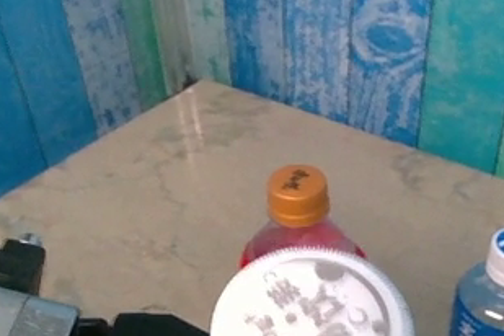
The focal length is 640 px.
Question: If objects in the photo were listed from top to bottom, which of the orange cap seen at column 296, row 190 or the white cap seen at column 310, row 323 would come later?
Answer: the white cap

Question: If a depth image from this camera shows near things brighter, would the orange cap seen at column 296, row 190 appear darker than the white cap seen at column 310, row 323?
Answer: yes

